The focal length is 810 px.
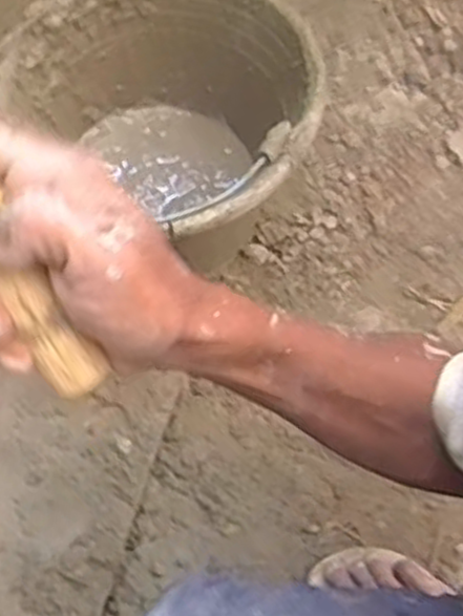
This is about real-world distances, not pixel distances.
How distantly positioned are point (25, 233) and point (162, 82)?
0.631 m

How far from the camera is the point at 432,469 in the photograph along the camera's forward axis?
0.473 m

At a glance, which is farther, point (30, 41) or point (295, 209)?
point (295, 209)

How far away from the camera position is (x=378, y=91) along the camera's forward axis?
103.3cm

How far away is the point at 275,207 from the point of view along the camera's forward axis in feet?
3.213

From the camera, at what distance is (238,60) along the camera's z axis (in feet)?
2.694

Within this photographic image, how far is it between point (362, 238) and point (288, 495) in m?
0.313

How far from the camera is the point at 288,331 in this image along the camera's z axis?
0.386 metres

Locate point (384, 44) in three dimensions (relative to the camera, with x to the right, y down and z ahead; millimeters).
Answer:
(206, -354, 1069)

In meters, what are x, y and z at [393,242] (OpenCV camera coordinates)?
(0.188, -0.077, 0.952)

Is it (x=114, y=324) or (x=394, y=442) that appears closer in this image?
(x=114, y=324)

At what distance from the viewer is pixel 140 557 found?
0.777 metres

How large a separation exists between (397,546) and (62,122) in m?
0.540

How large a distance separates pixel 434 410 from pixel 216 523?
0.416 meters

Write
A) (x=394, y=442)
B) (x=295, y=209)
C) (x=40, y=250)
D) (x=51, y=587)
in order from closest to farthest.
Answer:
(x=40, y=250), (x=394, y=442), (x=51, y=587), (x=295, y=209)

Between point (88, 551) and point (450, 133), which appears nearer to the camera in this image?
point (88, 551)

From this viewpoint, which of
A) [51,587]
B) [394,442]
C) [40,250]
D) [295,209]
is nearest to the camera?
[40,250]

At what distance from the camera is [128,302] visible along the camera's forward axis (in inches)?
12.04

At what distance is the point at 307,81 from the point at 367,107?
320 mm

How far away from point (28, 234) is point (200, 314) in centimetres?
8.6

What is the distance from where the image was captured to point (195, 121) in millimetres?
898

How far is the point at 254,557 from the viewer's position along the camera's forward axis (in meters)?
0.793

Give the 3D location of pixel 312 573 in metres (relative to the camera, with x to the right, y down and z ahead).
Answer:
(0.075, 0.248, 0.786)
